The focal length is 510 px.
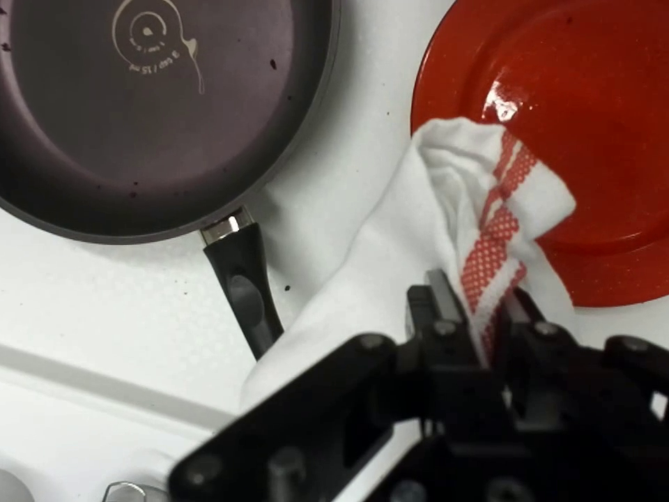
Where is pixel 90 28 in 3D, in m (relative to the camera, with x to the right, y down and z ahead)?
(-0.187, -0.172, 0.408)

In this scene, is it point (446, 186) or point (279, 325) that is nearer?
point (446, 186)

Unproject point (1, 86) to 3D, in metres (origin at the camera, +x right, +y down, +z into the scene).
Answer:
(-0.260, -0.129, 0.420)

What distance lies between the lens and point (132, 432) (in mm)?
441

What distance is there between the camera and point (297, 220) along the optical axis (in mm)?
400

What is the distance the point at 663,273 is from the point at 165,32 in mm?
406

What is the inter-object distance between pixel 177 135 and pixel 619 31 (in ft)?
1.088

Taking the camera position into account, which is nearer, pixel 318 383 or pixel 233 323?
pixel 318 383

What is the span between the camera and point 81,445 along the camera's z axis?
0.451 m

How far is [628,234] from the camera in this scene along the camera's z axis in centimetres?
35.8

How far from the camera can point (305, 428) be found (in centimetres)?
9.2

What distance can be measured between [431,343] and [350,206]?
0.909ft

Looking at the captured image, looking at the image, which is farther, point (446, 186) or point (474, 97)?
point (474, 97)

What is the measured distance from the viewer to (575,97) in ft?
1.166

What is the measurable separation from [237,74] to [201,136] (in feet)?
0.179

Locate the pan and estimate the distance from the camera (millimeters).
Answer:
(152, 132), 410 millimeters

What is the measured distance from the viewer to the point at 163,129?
408mm

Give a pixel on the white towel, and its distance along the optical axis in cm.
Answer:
(382, 259), 18.0 cm

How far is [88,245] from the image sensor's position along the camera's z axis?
43.0 centimetres
